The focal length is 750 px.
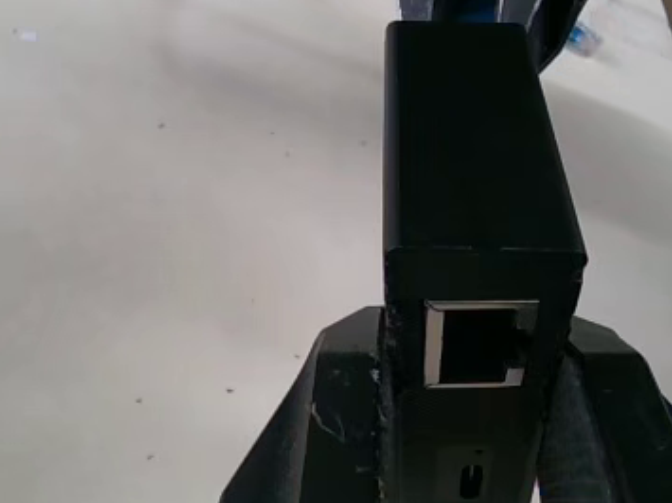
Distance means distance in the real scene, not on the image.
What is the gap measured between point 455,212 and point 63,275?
142 millimetres

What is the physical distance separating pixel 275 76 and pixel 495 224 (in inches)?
8.28

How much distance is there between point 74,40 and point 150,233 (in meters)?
0.088

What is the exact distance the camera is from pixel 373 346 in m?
0.080

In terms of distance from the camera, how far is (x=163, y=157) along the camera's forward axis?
231 millimetres

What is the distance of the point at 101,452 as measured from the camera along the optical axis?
0.540ft

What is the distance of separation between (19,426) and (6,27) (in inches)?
5.79

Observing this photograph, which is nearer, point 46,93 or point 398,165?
point 398,165

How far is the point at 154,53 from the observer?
10.35 inches

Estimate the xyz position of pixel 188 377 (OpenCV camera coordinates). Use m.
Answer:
(-0.035, 0.031, 0.183)

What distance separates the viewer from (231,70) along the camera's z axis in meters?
0.269

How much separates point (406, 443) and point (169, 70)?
0.654 feet

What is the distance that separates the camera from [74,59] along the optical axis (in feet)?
0.821

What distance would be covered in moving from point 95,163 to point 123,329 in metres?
0.059

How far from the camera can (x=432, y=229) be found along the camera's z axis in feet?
0.249

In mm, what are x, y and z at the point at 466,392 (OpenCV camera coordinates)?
(15, 16, 85)

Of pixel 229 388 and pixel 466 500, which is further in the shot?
pixel 229 388

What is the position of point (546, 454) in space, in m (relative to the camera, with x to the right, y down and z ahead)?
(0.025, 0.024, 0.087)

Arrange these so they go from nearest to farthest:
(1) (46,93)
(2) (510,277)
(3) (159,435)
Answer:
1. (2) (510,277)
2. (3) (159,435)
3. (1) (46,93)

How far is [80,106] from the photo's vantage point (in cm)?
23.6

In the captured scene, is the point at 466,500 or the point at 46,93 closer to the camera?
the point at 466,500

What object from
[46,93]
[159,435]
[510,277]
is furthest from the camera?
[46,93]

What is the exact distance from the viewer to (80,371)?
17.7 centimetres
